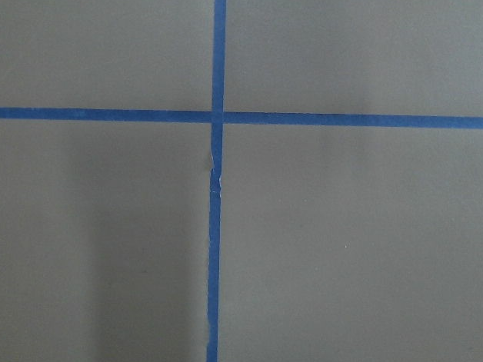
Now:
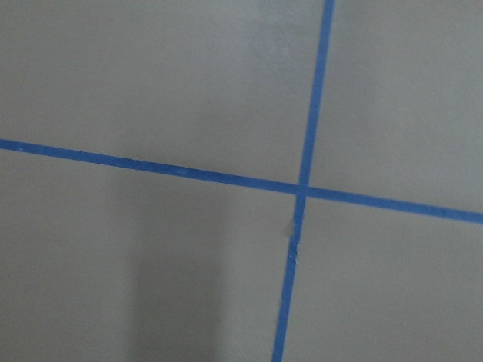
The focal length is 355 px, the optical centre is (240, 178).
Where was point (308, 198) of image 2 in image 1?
[224, 125]
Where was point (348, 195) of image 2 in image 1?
[268, 115]
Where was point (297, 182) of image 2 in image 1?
[211, 109]
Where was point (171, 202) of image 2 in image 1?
[72, 149]
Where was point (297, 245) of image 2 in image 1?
[219, 179]
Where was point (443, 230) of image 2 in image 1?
[377, 140]
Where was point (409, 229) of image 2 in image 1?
[340, 144]
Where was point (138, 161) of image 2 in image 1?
[28, 108]
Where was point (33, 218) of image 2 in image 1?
out of view
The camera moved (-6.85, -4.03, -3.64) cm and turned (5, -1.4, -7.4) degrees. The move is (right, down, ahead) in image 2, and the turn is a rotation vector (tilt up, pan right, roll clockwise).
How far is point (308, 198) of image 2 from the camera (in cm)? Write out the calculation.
Match in image 1: (224, 125)
Lens distortion: small
With the camera's turn undone = (224, 125) rotated by (-5, 1.4, 7.4) degrees = (238, 155)
Disparity in x = 238 − 308 = -70 px
Pixels from centre = 238 − 240 = -2 px
Depth = (focal length × move right − pixels from centre × move ahead) / disparity = (355 × (-6.85) − (-2) × (-3.64)) / (-70) = (-2431.75 − 7.28) / (-70) = -2439.03 / (-70) = 34.8 cm
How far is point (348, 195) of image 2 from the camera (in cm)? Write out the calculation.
Match in image 1: (268, 115)
Lens distortion: small
With the camera's turn undone = (268, 115) rotated by (-5, 1.4, 7.4) degrees = (282, 151)
Disparity in x = 282 − 348 = -66 px
Pixels from centre = 282 − 240 = 42 px
Depth = (focal length × move right − pixels from centre × move ahead) / disparity = (355 × (-6.85) − 42 × (-3.64)) / (-66) = (-2431.75 − (-152.88)) / (-66) = -2278.87 / (-66) = 34.5 cm
